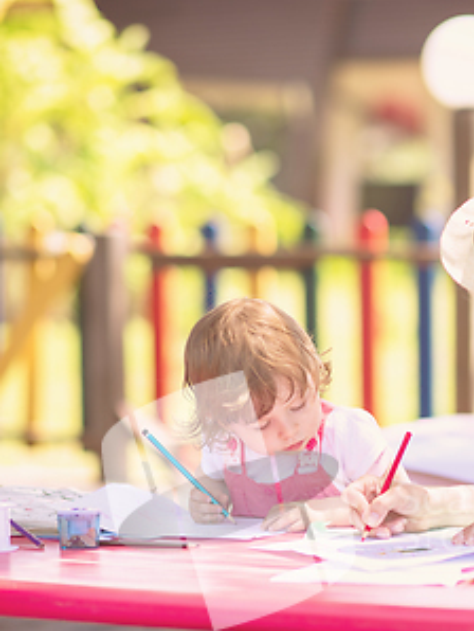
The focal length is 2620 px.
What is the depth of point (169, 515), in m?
3.402
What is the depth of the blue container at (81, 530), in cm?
328.2
